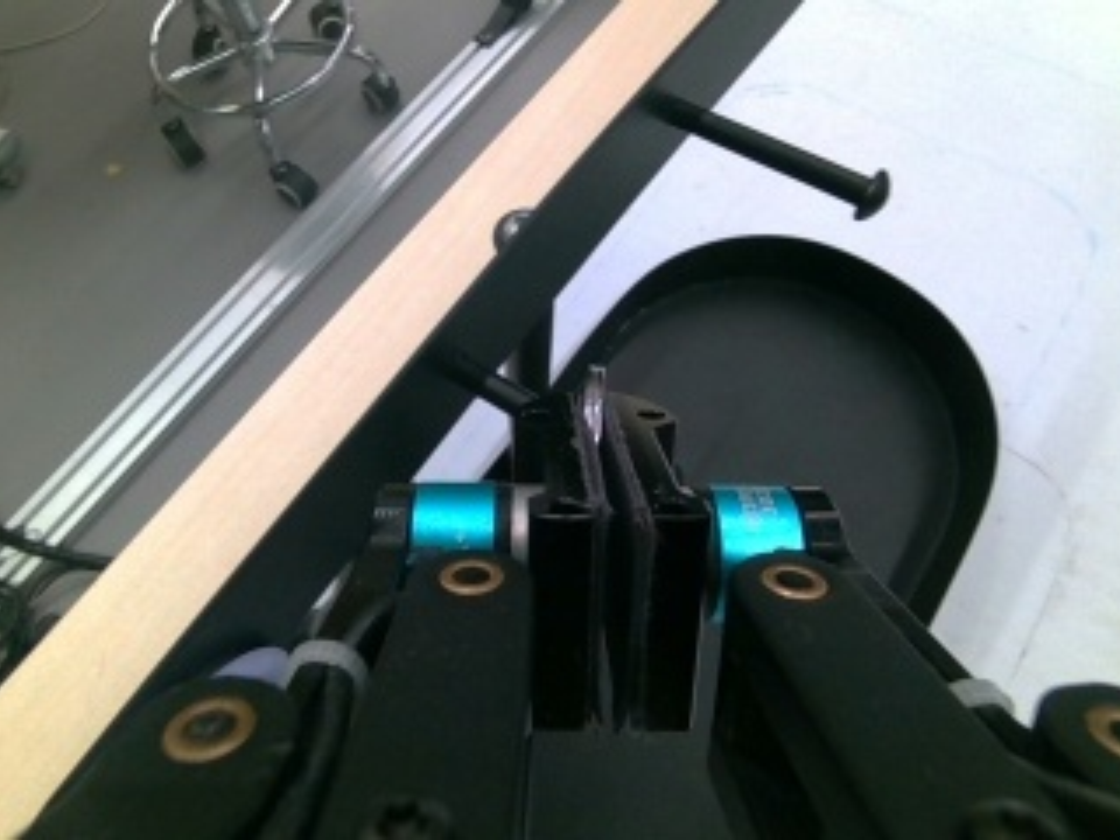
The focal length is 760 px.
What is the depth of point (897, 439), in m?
0.30
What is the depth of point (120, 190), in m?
1.24
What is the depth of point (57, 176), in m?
1.26
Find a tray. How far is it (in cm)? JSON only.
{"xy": [908, 369], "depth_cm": 31.6}
